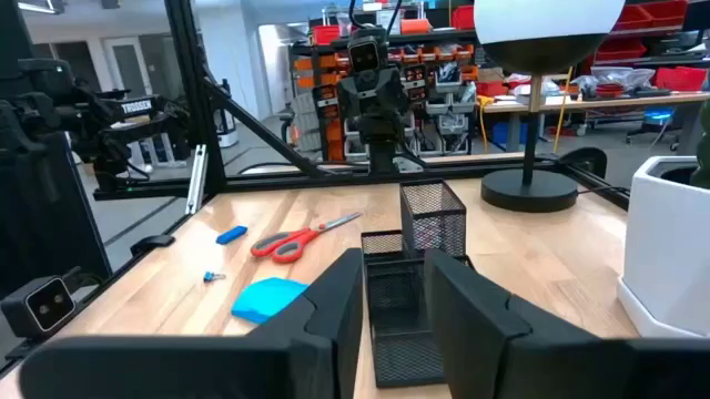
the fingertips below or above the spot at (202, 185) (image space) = below
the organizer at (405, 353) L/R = right
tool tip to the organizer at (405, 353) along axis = 0.15 m
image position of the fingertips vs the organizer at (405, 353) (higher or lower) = higher
